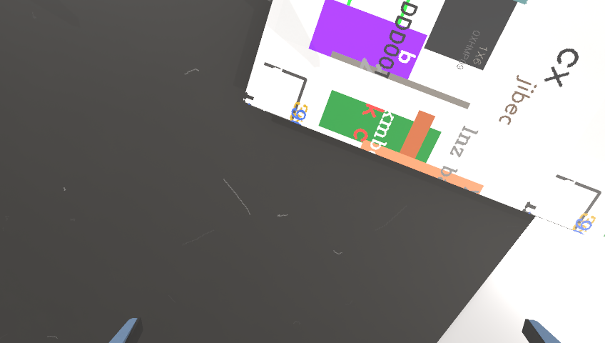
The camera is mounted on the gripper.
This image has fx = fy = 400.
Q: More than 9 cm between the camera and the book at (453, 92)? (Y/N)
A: Y
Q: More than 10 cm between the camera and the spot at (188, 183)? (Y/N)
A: Y
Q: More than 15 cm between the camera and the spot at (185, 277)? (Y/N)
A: Y
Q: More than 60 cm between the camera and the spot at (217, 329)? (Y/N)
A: N
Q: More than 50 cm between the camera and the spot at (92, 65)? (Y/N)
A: N
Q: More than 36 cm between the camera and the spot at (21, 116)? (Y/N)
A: N
